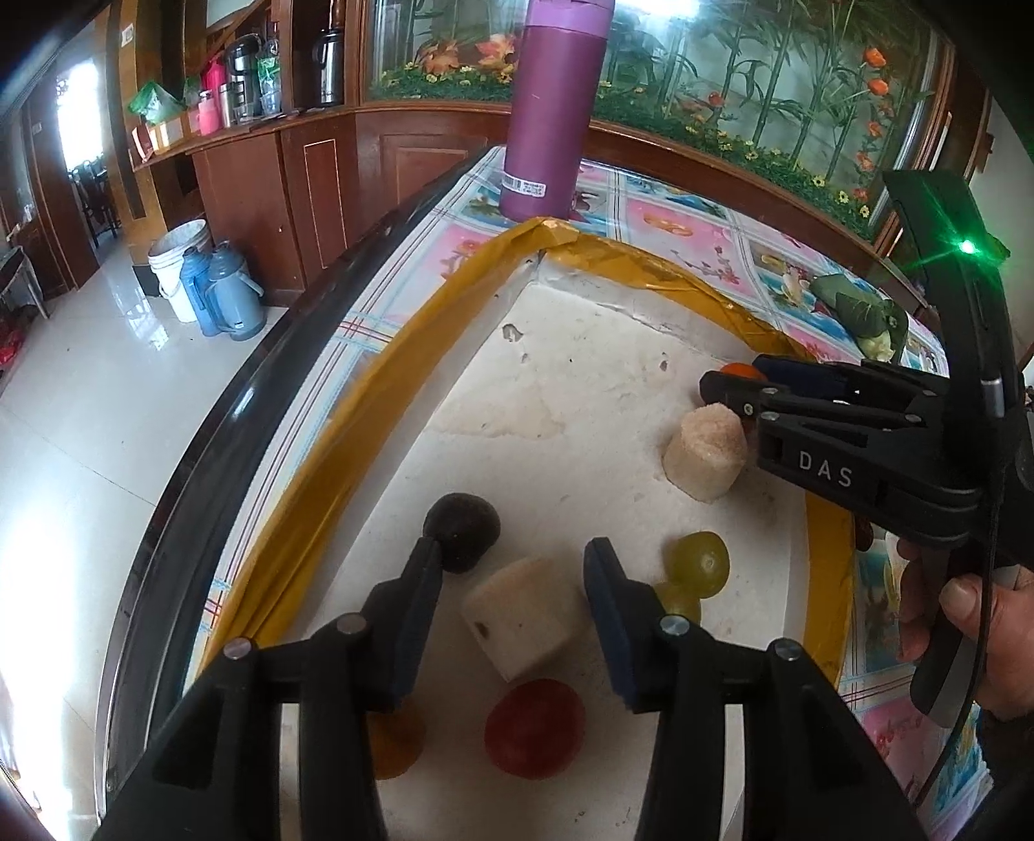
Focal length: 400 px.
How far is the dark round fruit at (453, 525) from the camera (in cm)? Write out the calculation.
Real size: about 2.4 cm
Endpoints: (432, 506), (485, 553)
Apparent size = sqrt((485 - 432)^2 + (553 - 506)^2) = 71 px
Distance = focal length * real size / apparent size = 400 * 2.4 / 71 = 13.5 cm
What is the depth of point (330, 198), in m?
1.006
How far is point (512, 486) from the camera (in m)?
0.155
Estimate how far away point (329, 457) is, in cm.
10.7
